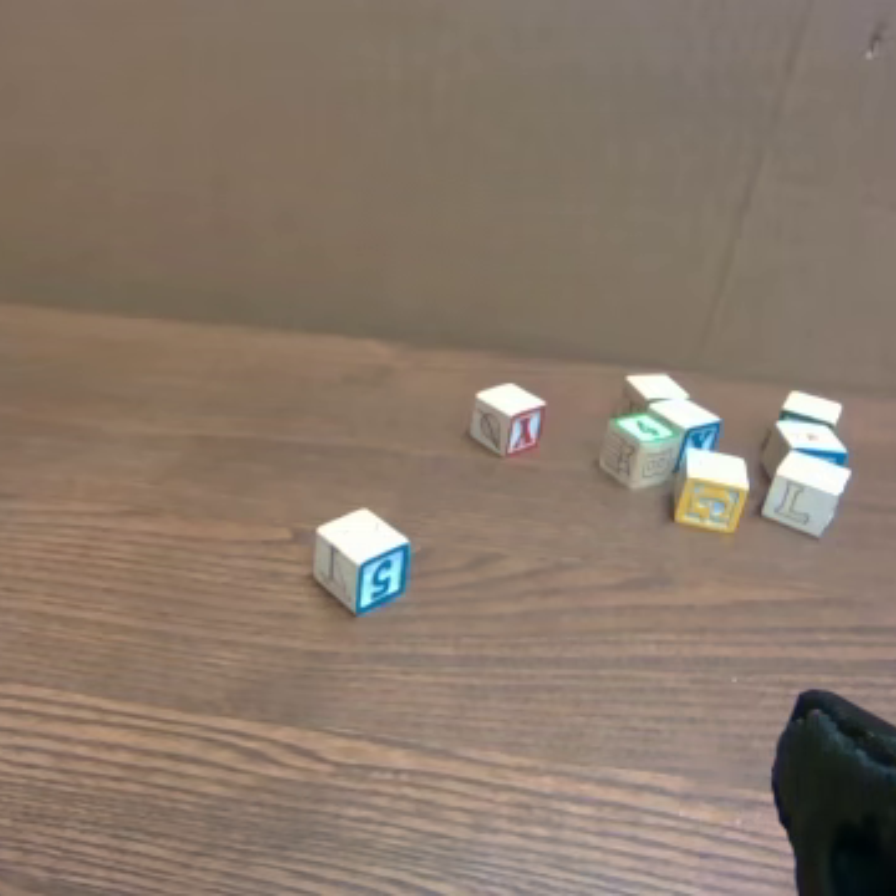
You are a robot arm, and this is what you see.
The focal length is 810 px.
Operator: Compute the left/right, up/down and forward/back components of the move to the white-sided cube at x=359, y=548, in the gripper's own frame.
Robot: 0.7 centimetres to the right, then 11.9 centimetres down, then 22.3 centimetres forward
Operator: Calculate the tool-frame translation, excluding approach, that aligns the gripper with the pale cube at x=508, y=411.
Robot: 9.5 centimetres to the right, then 11.4 centimetres down
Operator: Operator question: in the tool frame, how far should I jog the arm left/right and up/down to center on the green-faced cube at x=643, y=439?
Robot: 16.4 centimetres to the right, then 11.8 centimetres down
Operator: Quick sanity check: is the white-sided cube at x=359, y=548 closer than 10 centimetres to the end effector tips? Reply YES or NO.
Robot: NO
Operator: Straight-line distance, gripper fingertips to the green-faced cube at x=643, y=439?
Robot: 38.7 centimetres
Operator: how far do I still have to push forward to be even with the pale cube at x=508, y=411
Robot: 35.8 centimetres
